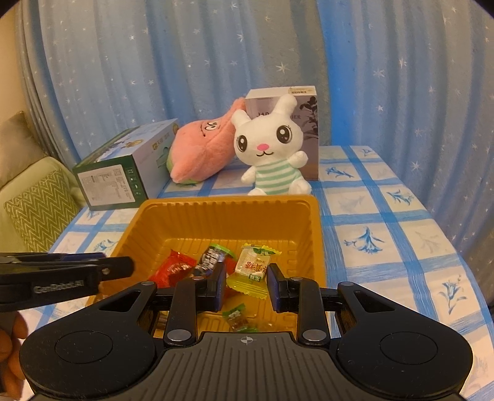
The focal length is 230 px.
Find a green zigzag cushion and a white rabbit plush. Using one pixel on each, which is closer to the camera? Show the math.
Green zigzag cushion: at (52, 213), depth ≈ 85.4 cm
White rabbit plush: at (268, 142), depth ≈ 35.8 cm
Compare the depths: 35.8 < 85.4
Closer: white rabbit plush
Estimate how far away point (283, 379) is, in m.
0.041
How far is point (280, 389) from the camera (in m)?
0.038
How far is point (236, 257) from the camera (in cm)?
33.2
